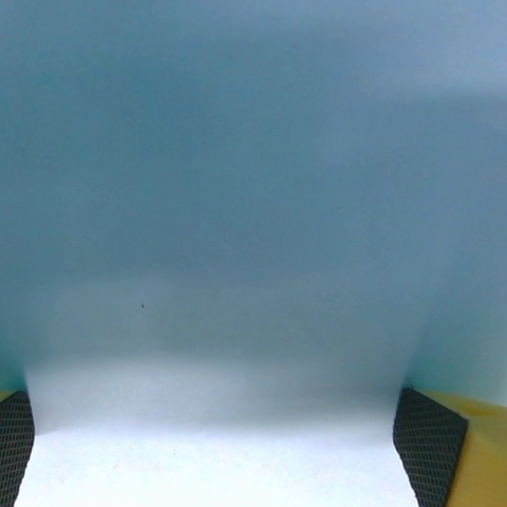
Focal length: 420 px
How far is the paper at (207, 212) in front of your fingers, counting only the direction they point?
6 mm.
Which way, up or down in its own camera frame, should the end effector shift to point directly at the paper at (207, 212)?
a: down b: up
b
